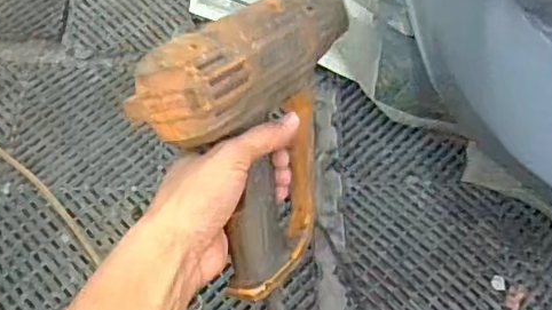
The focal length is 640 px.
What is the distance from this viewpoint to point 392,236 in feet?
2.703

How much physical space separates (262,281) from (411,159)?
0.471 meters

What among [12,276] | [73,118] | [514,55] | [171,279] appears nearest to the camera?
[171,279]

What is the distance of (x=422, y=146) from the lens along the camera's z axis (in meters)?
0.881

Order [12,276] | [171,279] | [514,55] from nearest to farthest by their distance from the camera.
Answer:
[171,279] < [514,55] < [12,276]

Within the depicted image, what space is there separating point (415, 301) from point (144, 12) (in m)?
0.566

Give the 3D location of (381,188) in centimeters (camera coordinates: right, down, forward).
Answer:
(14.1, 4.4, 86.1)

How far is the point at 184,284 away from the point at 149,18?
64.1 centimetres

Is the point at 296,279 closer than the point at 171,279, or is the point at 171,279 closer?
the point at 171,279

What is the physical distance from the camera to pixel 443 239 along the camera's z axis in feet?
2.721

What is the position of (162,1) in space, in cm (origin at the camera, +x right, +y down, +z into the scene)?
(-17.4, -23.5, 96.8)

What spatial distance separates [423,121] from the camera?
2.623ft

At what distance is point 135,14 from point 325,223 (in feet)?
1.402

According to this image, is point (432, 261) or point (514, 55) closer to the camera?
point (514, 55)

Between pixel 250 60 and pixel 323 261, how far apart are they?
0.430 metres

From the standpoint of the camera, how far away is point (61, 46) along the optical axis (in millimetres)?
925

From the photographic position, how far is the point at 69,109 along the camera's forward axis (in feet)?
2.851

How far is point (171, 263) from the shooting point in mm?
379

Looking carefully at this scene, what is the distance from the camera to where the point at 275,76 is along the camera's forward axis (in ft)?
1.492

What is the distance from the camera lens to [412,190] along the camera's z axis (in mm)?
858

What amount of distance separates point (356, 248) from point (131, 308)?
499 millimetres

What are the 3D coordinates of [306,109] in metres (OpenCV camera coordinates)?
(0.024, -0.037, 0.517)
